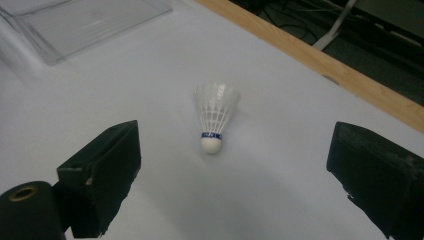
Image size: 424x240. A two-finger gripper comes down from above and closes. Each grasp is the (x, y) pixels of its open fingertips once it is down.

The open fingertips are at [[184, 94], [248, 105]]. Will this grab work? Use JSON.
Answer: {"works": true}

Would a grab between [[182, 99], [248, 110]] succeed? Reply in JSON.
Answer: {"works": true}

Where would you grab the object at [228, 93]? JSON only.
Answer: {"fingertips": [[188, 119], [237, 127]]}

